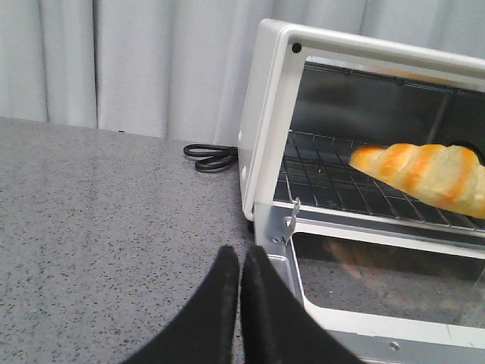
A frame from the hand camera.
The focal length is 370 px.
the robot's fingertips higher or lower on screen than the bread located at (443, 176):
lower
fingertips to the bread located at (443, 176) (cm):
27.3
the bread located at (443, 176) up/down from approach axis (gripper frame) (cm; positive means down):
5.0
